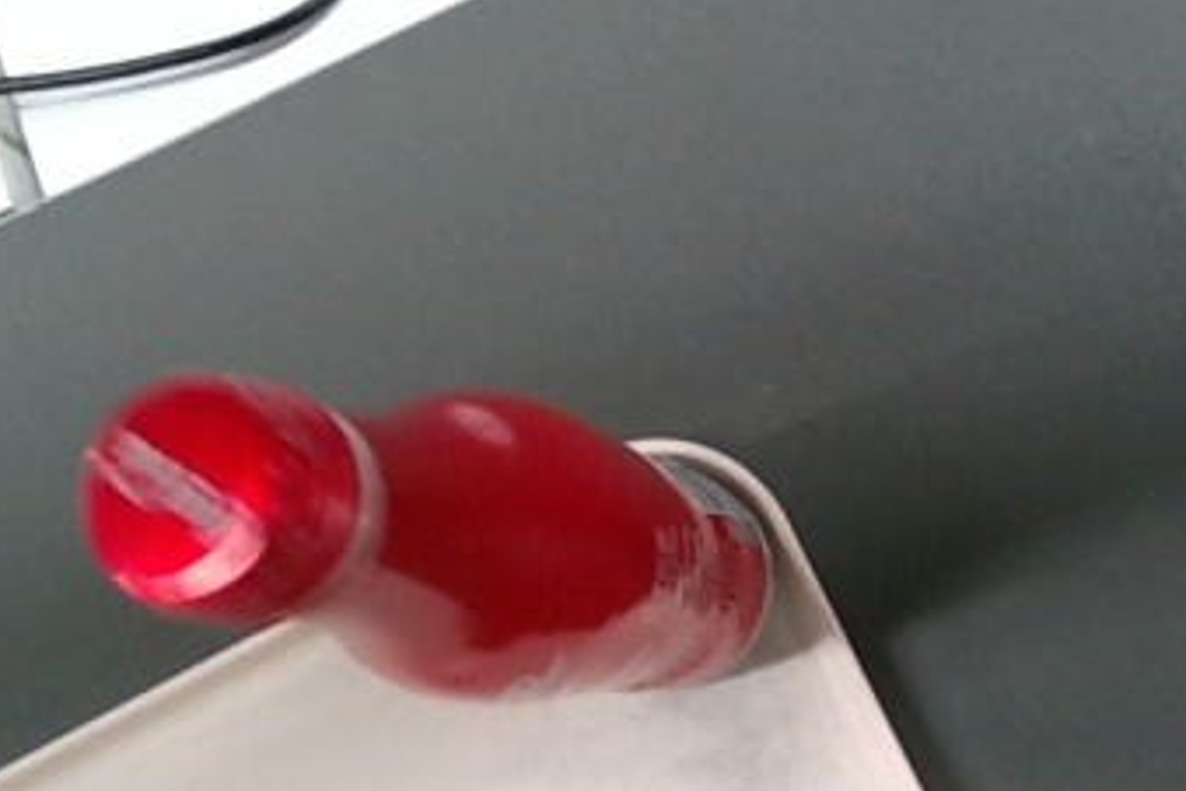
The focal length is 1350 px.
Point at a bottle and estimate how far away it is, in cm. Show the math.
Pixel: (488, 547)
Endpoints: (416, 688), (434, 398)
Size in pixels = √((434 − 416)² + (688 − 398)²) = 291 px
Real size ≈ 3.9 cm
Depth = focal length × real size ÷ size in pixels = 1350 × 3.9 ÷ 291 = 18.1 cm
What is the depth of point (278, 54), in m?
0.374
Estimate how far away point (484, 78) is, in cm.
34.8
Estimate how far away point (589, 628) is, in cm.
19.8
